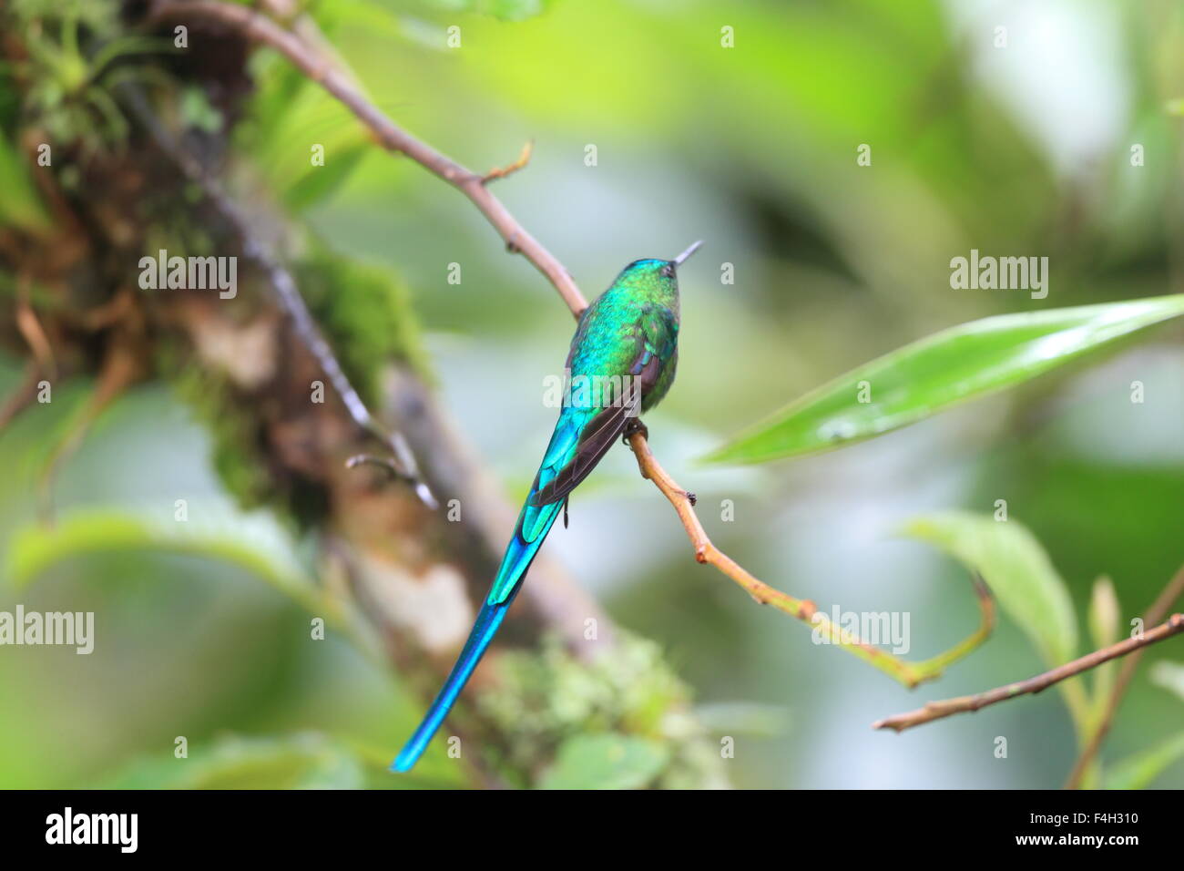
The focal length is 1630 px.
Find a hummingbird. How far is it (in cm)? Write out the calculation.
Position in the image: (579, 441)
Opposite edges: (409, 768), (697, 241)
Span in pixels = √((697 - 409)² + (768 - 241)²) = 601 px
Real span ≈ 17.5 cm
Distance = focal length × real span / span in pixels = 1630 × 17.5 / 601 = 47.5 cm
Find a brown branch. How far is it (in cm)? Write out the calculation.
Position in the image: (285, 298)
Opposite edges: (126, 84), (434, 507)
Span in pixels = √((434 - 126)² + (507 - 84)²) = 523 px
Real span ≈ 17.6 cm
Distance = focal length × real span / span in pixels = 1630 × 17.6 / 523 = 54.9 cm
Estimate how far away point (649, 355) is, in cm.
48.7
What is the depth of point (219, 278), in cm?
56.9
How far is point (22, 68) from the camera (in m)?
0.56
